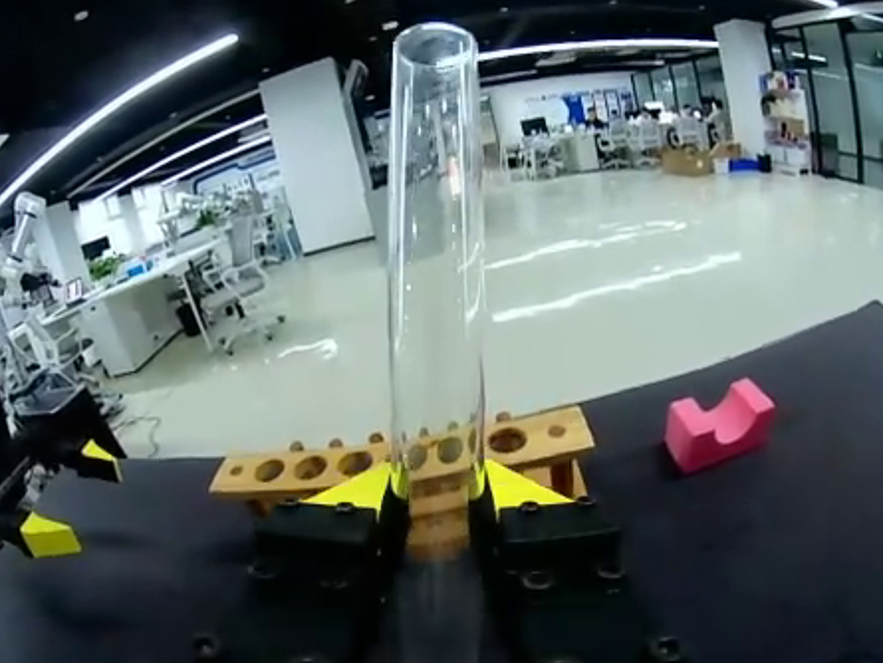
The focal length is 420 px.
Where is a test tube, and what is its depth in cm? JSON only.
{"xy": [433, 147], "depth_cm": 9.3}
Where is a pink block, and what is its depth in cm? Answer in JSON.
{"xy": [703, 437], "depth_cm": 24.2}
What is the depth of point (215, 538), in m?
0.28
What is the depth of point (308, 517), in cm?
7.7
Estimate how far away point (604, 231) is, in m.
3.53
